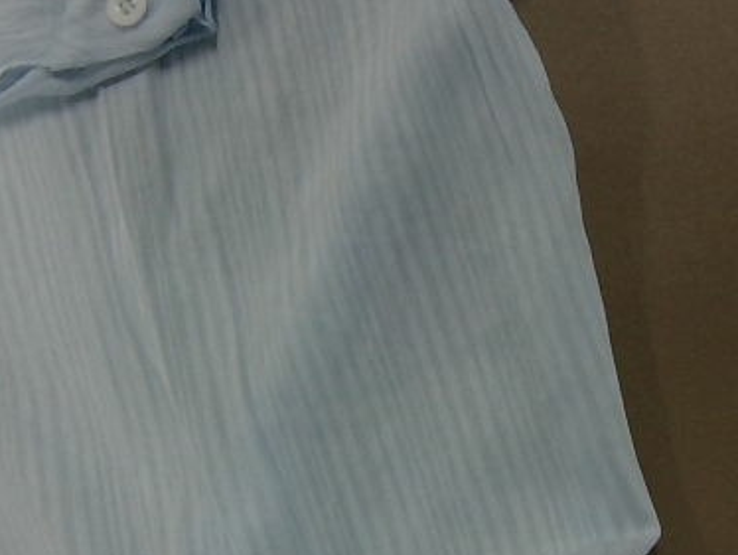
farther of the surface at (679, 105) and the surface at (73, 164) ... surface at (73, 164)
distance from camera to the surface at (137, 550) (cm) ... 27.3
dist the surface at (73, 164) to the surface at (516, 76) (cm) ... 13.8
the surface at (695, 192) depth from viewpoint (cm) ... 24.3
the surface at (516, 76) z-depth (cm) ... 24.1
depth reading for the surface at (543, 390) (cm) ... 24.5
